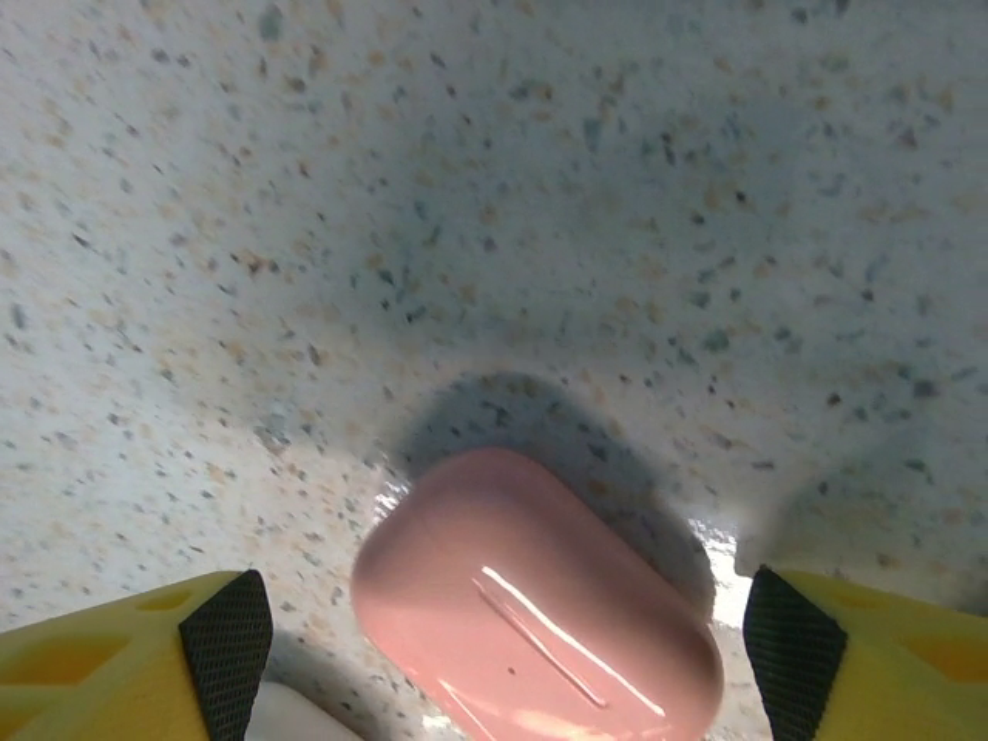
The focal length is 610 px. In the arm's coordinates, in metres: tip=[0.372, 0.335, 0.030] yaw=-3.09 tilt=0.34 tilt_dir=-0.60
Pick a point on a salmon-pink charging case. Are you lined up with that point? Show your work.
Salmon-pink charging case: pixel (536, 629)
Where the gripper would land: (505, 601)
Gap right in the picture ≈ 0.006 m
Gap up in the picture ≈ -0.003 m
Picture right, in the arm's axes = (cos(yaw), sin(yaw)) = (cos(-3.09), sin(-3.09)) = (-0.999, -0.052)
Picture up, in the arm's axes = (-sin(yaw), cos(yaw)) = (0.052, -0.999)
Move = gap right · picture right + gap up · picture up = 0.006 · (-0.999, -0.052) + (-0.003) · (0.052, -0.999) = (-0.006, 0.003) m
Target = tip + move = (0.372, 0.335) + (-0.006, 0.003) = (0.366, 0.338) m
Distance to move = √((-0.006)² + 0.003²) = 0.007 m
Lined up (within 0.02 m)? 0.007 < 0.02, so yes
